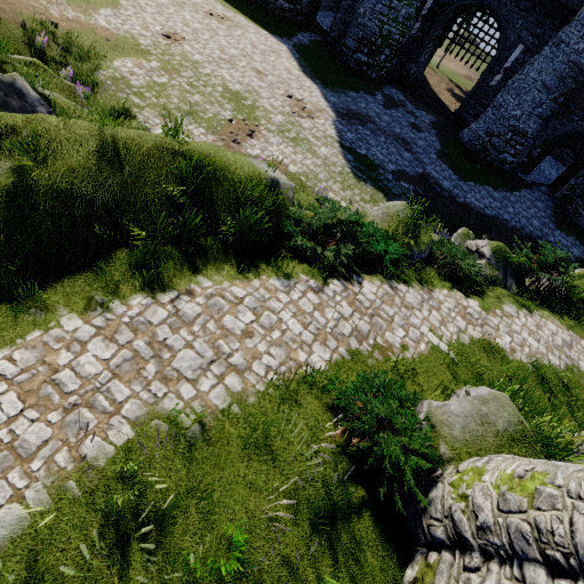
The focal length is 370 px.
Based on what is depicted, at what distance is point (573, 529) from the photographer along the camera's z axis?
162 inches

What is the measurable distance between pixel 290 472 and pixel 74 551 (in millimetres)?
2823

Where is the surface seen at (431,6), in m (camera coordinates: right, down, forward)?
(9.94, -20.35, 24.35)

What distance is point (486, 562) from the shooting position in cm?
499

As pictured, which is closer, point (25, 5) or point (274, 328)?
point (274, 328)

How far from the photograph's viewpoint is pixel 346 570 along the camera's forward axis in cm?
536

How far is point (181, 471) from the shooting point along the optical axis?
535 centimetres

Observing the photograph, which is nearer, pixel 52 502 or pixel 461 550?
pixel 52 502

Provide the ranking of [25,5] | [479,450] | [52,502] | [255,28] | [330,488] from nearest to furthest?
[52,502]
[330,488]
[479,450]
[25,5]
[255,28]

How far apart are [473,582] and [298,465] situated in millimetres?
2645

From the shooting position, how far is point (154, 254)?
7283 millimetres

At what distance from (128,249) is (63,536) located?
4463 mm

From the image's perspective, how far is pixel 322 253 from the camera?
982 centimetres

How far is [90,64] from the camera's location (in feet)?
48.4

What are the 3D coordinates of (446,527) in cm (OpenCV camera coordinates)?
(227, 342, 554)

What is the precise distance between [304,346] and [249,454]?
2259mm

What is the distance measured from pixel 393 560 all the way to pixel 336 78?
25.6 metres

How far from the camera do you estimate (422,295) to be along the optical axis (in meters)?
10.3

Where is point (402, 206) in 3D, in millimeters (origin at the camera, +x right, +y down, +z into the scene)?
(3759, -2922, 12056)

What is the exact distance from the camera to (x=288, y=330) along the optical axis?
7.36 meters

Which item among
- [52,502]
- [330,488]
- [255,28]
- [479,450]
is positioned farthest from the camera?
[255,28]

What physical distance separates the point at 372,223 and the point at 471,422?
638 cm

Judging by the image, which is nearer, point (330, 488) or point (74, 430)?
point (74, 430)
